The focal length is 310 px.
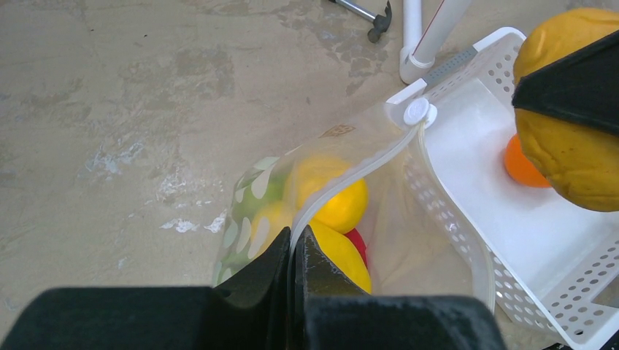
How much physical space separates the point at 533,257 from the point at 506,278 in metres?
0.106

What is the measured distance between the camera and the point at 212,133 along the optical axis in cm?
38.8

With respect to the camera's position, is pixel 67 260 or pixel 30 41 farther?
pixel 30 41

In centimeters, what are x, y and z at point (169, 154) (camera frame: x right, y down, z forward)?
(-17.4, -2.8, 37.7)

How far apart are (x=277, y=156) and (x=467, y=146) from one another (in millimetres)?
249

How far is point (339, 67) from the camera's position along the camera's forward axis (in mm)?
430

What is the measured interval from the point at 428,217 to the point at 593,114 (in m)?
0.262

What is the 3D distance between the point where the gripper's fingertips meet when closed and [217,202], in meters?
0.242

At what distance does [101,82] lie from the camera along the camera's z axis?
15.55 inches

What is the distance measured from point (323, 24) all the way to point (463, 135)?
25.0 cm

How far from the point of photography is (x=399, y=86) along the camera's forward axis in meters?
0.430

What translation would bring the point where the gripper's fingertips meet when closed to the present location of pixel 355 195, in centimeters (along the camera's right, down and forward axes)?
(4.3, -0.9, 12.5)

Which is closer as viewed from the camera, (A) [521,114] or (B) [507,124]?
(A) [521,114]

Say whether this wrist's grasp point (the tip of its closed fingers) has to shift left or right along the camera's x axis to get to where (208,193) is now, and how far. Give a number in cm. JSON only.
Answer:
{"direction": "left", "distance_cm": 11.7}

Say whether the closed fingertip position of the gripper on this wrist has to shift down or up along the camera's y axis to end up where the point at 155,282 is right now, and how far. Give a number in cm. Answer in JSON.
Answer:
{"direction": "down", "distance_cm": 8.9}

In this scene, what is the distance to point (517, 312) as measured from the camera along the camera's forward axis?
1.087 feet

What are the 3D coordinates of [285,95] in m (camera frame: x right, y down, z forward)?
(-0.038, -0.108, 0.411)

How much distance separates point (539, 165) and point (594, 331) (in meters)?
0.248

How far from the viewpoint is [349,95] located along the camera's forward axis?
419 mm

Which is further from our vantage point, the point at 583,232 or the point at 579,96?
the point at 583,232

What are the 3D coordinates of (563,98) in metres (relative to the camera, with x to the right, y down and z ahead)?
(0.098, -0.031, 0.121)

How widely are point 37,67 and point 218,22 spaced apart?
23.4 cm

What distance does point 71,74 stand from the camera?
0.395 meters

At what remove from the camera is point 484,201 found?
391 millimetres

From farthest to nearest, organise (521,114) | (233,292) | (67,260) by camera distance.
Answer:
(67,260) → (521,114) → (233,292)

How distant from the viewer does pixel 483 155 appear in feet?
1.341

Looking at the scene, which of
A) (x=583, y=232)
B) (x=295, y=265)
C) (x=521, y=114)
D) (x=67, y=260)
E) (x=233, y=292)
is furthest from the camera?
(x=583, y=232)
